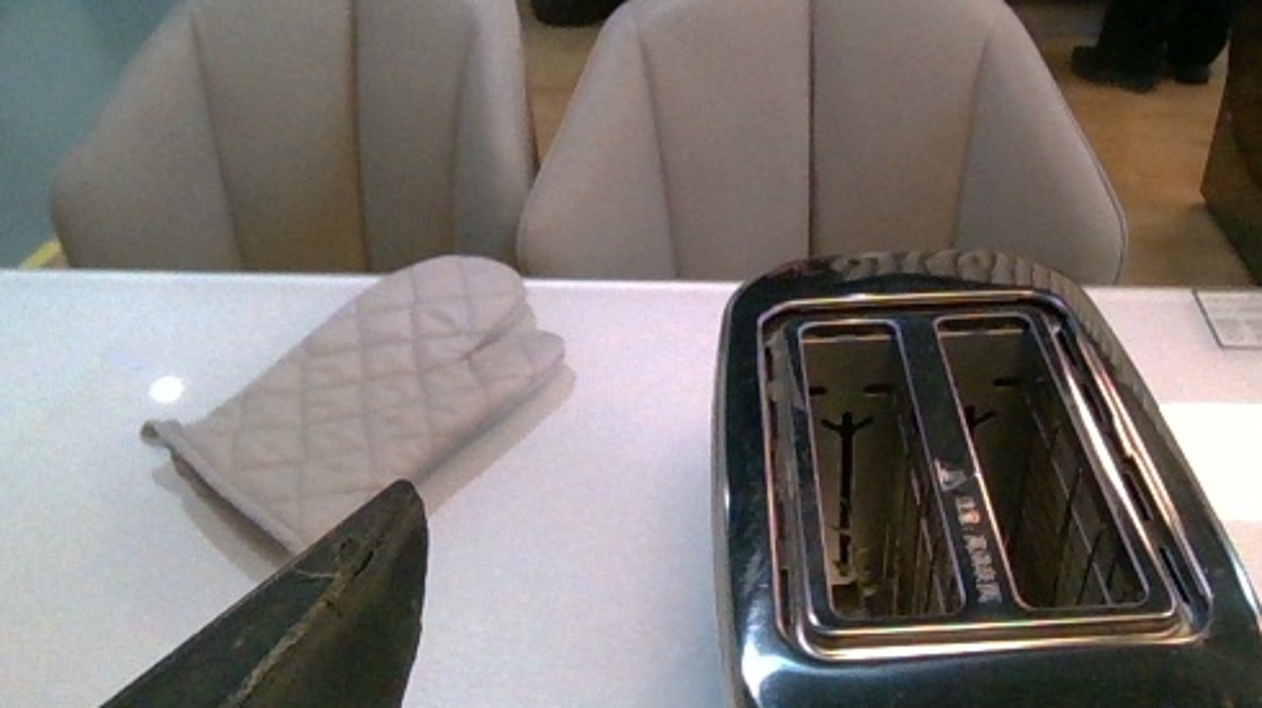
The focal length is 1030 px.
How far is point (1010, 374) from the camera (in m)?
0.422
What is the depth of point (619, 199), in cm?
86.3
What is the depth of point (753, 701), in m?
0.269
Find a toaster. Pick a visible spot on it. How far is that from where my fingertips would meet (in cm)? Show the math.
Where the fingertips would meet: pixel (843, 525), depth ≈ 10.0 cm
Toaster: pixel (1005, 680), depth ≈ 26.6 cm
Forward = object depth - fingertip depth = 26.6 - 10.0 = 16.6 cm
Right of the fingertips ≈ 5.6 cm
Down from the fingertips ≈ 7.8 cm
Straight-line distance = sqrt(forward^2 + right^2 + down^2) = sqrt(16.6^2 + 5.6^2 + 7.8^2) = 19.2 cm
